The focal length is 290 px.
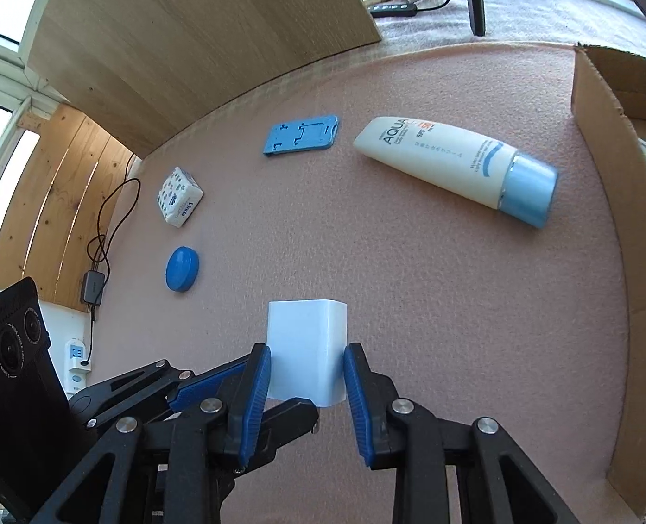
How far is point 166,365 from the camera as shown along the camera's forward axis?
0.14 metres

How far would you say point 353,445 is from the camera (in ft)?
0.50

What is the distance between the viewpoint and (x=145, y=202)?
422 millimetres

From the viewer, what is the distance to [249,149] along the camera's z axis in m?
0.30

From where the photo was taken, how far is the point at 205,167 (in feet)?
1.10

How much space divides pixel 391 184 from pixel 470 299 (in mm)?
96

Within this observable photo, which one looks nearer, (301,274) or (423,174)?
(423,174)

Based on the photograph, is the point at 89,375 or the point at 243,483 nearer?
the point at 243,483

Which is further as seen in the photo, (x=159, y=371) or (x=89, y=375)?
(x=89, y=375)

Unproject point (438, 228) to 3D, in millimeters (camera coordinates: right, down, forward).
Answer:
(72, -21, 168)

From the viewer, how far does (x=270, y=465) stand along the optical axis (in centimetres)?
17.3

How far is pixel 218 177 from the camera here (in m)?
0.31

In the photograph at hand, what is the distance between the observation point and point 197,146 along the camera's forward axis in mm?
375

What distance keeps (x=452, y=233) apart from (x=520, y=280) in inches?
2.01

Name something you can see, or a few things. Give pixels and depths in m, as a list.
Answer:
- charger (307, 354): 0.114 m

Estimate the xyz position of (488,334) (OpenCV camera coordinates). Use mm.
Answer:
(92, 38, 135)

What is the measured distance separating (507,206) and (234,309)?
0.22 meters
